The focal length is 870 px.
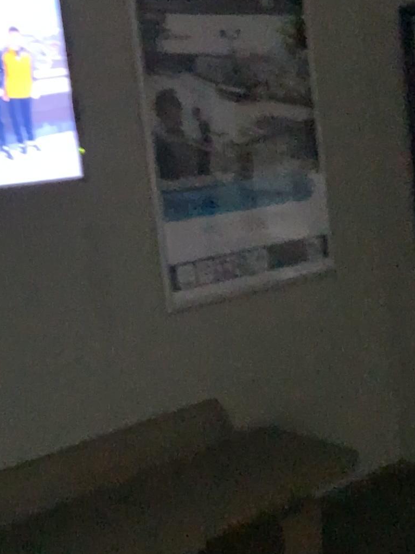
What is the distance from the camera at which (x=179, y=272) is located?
3.15 metres

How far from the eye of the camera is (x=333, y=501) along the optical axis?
3.63 metres

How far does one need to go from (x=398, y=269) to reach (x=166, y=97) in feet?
4.24

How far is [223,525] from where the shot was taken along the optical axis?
2589 millimetres

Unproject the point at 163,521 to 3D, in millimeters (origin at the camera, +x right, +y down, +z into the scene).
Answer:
(-131, 714, 2568)

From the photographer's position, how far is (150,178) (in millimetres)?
3055

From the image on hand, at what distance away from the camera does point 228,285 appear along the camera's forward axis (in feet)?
10.8

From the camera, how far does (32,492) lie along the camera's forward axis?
2.76 metres

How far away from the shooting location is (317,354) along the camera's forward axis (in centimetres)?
361

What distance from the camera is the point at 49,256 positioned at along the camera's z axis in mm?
2832

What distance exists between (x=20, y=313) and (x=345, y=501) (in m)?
1.67

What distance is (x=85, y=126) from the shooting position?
287 cm

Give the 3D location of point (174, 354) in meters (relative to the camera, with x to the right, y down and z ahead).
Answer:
(-0.12, 0.28, 3.15)

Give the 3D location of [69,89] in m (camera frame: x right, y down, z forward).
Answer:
(-0.45, -0.61, 2.81)
